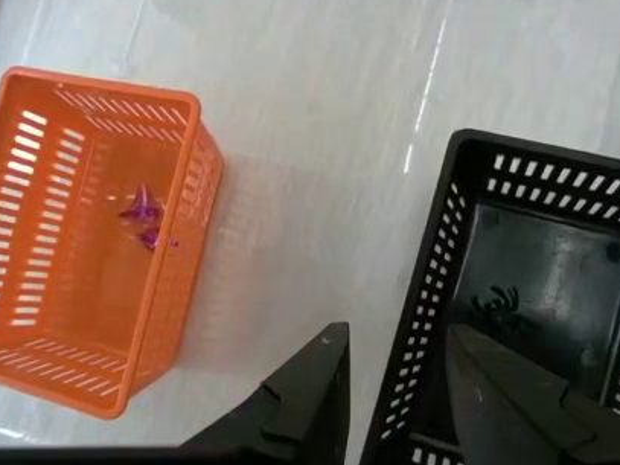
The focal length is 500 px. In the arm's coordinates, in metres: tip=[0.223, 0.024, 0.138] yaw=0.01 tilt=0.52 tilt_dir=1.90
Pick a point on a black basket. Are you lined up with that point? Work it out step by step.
Black basket: at (579, 241)
Where the gripper would land: (424, 338)
Gap right in the picture ~ 0.075 m
Gap up in the picture ~ 0.046 m
Picture right, in the arm's axes = (cos(yaw), sin(yaw)) = (cos(0.01), sin(0.01)) = (1.000, 0.010)
Picture up, in the arm's axes = (-sin(yaw), cos(yaw)) = (-0.010, 1.000)
Move = gap right * picture right + gap up * picture up = 0.075 * (1.000, 0.010) + 0.046 * (-0.010, 1.000) = (0.075, 0.047) m
New position = tip + move = (0.223, 0.024) + (0.075, 0.047) = (0.298, 0.071) m
Distance to move = sqrt(0.075**2 + 0.047**2) = 0.089 m
Lined up (within 0.02 m)? 0.089 >= 0.02, so no
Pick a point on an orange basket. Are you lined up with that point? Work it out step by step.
Orange basket: at (64, 301)
Where the gripper would land: (424, 338)
Gap right in the picture ~ -0.213 m
Gap up in the picture ~ 0.022 m
Picture right, in the arm's axes = (cos(yaw), sin(yaw)) = (cos(0.01), sin(0.01)) = (1.000, 0.010)
Picture up, in the arm's axes = (-sin(yaw), cos(yaw)) = (-0.010, 1.000)
Move = gap right * picture right + gap up * picture up = -0.213 * (1.000, 0.010) + 0.022 * (-0.010, 1.000) = (-0.213, 0.020) m
New position = tip + move = (0.223, 0.024) + (-0.213, 0.020) = (0.010, 0.044) m
Distance to move = sqrt((-0.213)**2 + 0.020**2) = 0.214 m
Lined up (within 0.02 m)? 0.214 >= 0.02, so no
